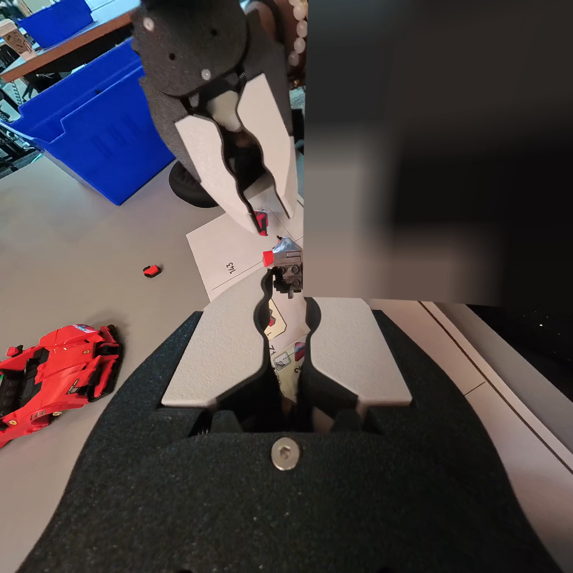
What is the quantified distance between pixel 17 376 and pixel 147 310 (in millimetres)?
117

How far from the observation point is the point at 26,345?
0.242m

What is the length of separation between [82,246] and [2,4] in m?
7.065

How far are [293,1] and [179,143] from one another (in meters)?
0.143

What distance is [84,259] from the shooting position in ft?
0.967

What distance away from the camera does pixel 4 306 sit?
0.287 m

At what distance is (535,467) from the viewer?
0.107 metres

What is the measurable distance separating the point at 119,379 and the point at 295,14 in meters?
0.321

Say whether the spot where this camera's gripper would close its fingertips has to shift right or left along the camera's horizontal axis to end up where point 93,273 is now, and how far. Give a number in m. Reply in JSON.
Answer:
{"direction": "left", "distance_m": 0.220}

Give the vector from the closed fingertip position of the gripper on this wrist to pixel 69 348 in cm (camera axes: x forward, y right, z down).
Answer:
(4.9, -17.5, 5.9)

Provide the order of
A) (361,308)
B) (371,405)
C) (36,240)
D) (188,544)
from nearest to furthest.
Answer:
(188,544), (371,405), (361,308), (36,240)

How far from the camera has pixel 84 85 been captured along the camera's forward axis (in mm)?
395

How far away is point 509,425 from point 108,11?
7.452 ft

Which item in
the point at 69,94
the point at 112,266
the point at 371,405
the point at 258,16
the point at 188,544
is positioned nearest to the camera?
the point at 188,544

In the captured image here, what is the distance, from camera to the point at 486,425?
4.59 inches

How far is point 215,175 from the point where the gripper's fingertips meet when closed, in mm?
94

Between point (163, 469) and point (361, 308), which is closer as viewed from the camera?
point (163, 469)

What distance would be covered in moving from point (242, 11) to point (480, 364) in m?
0.243

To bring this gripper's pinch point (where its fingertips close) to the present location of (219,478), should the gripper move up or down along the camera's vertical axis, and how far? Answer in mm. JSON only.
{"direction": "down", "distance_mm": 46}

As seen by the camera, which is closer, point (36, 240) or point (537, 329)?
point (537, 329)

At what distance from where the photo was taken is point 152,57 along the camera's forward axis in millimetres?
153

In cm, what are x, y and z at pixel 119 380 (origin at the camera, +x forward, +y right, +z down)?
(19.2, -13.3, 7.5)

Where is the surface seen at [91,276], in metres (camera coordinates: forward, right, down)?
(0.274, -0.222, -0.012)

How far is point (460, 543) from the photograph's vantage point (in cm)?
3.9

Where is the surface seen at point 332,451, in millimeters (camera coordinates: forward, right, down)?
(50, 10, 34)

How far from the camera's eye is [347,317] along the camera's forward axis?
0.298ft

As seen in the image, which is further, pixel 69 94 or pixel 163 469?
pixel 69 94
